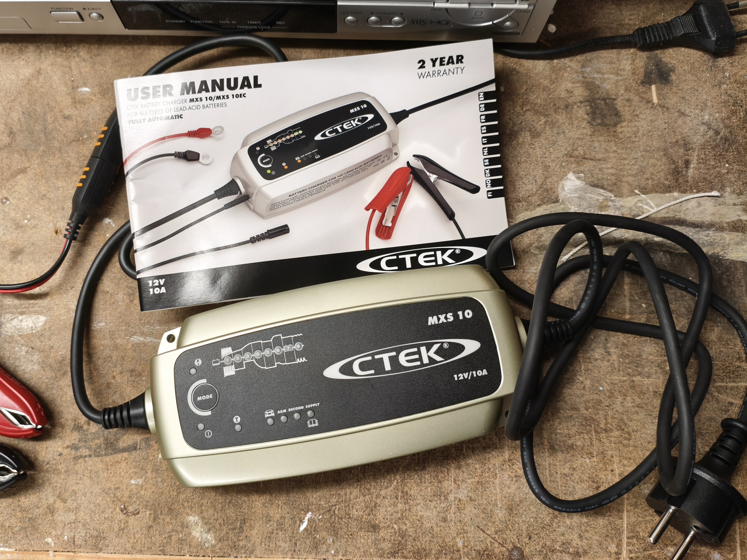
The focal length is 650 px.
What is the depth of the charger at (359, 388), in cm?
33.7
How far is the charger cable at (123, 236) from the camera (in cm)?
36.3
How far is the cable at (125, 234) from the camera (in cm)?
36.3
